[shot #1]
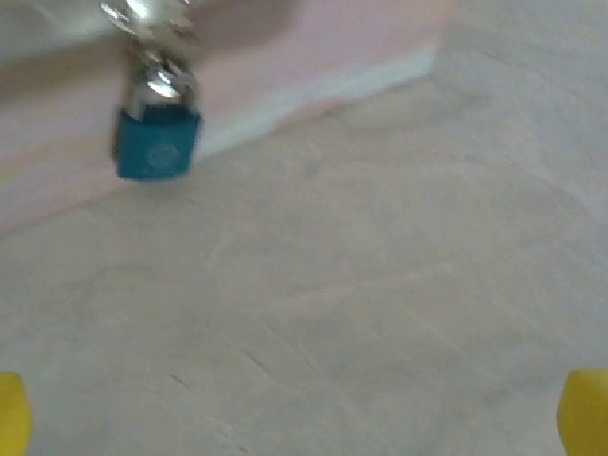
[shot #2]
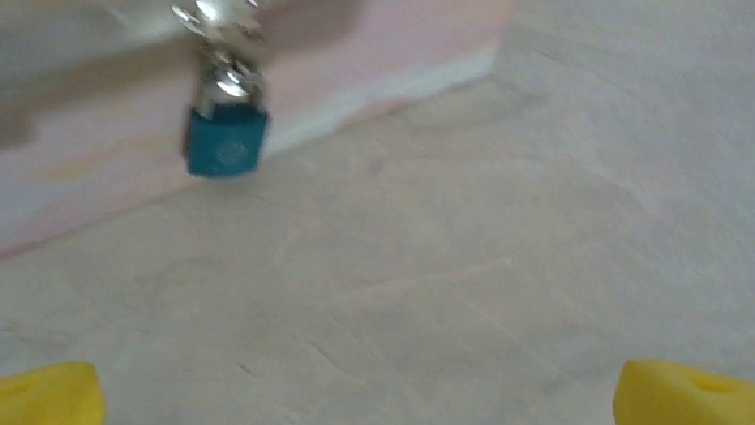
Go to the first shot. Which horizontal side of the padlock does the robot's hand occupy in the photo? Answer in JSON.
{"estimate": "right"}
